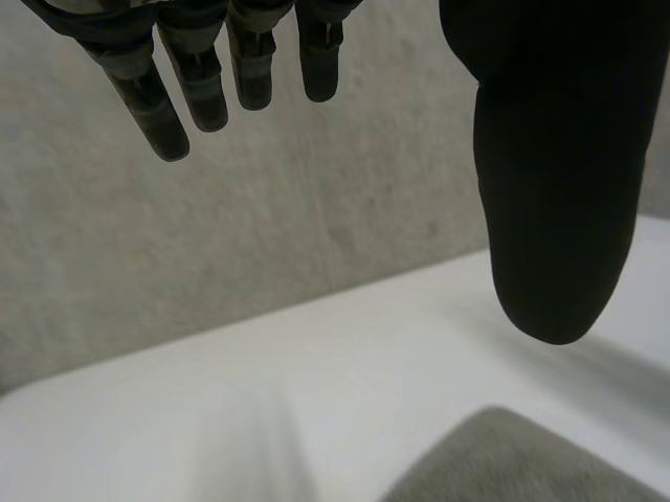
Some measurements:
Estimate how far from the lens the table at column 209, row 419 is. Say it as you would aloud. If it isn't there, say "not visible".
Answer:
Nineteen inches.
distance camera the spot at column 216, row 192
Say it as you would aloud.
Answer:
Twenty-six inches.
